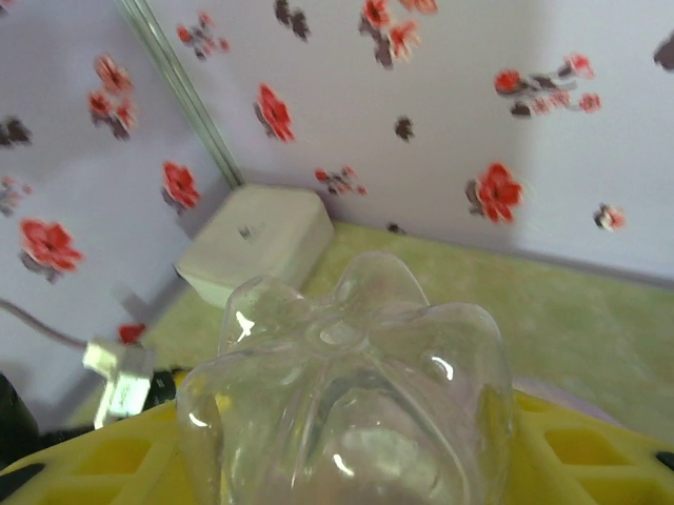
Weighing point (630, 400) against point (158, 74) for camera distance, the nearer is point (630, 400).
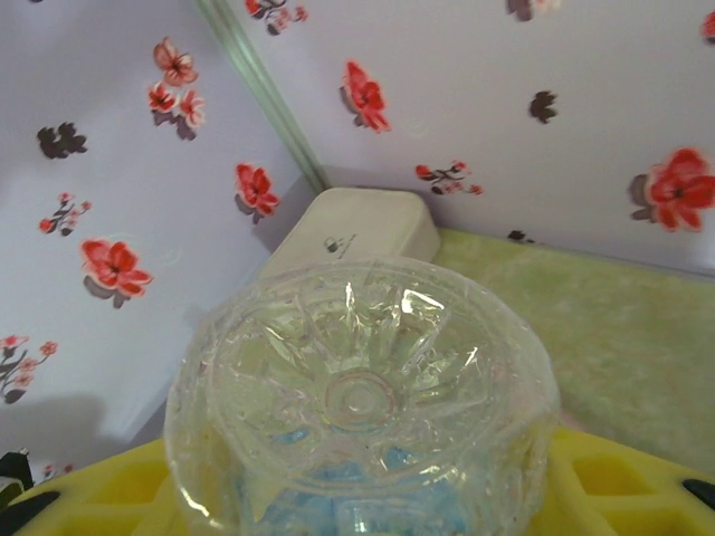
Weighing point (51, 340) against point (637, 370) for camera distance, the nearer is point (637, 370).
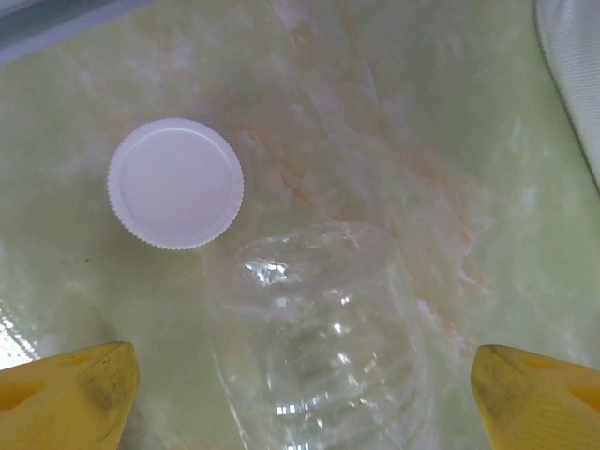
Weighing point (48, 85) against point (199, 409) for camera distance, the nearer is point (48, 85).
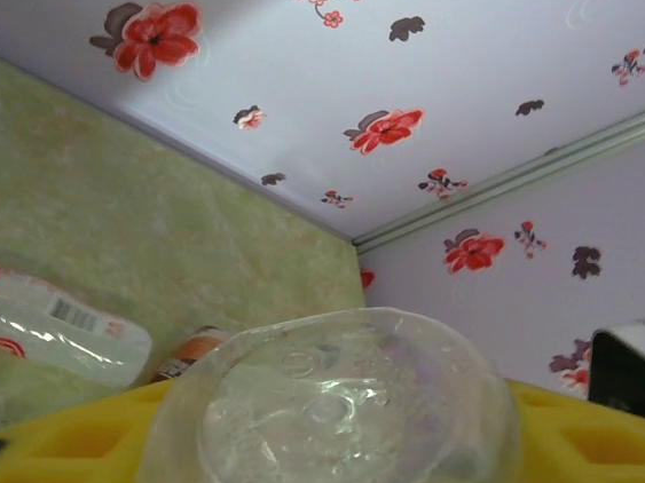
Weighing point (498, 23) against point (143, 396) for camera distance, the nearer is point (143, 396).
